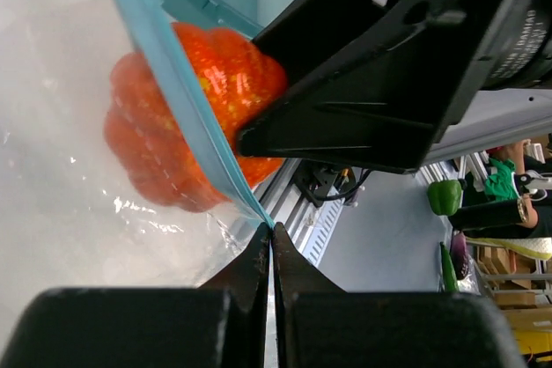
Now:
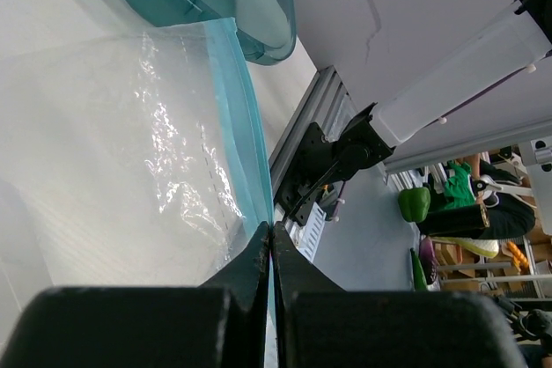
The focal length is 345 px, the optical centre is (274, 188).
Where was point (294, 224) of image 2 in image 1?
[310, 205]
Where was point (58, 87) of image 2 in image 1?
[96, 73]
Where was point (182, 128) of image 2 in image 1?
hidden
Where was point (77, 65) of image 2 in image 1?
[112, 56]
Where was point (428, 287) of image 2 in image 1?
[458, 283]
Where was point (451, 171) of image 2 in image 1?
[493, 168]
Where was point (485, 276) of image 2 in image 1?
[543, 287]
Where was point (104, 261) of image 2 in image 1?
[129, 219]
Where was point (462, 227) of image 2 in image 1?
[499, 222]
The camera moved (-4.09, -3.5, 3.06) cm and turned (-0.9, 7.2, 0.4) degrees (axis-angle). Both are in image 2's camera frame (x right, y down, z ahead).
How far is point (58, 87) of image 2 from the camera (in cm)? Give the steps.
In image 1: (96, 73)
Lens distortion: small
With the camera's turn undone = (96, 73) rotated by (0.9, -7.2, -0.4) degrees = (35, 59)
Disparity in y = 59 - 87 = -28 px
Pixels from centre = 59 - 188 = -129 px
Depth = (focal length · move down - pixels from centre · move ahead) / disparity = (345 · (-3.5) - (-129) · 3.06) / (-28) = (-1207.5 - (-394.74)) / (-28) = -812.76 / (-28) = 29.0 cm
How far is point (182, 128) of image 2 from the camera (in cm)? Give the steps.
In image 1: hidden, so can't triangulate
Estimated depth ≈ 38.7 cm
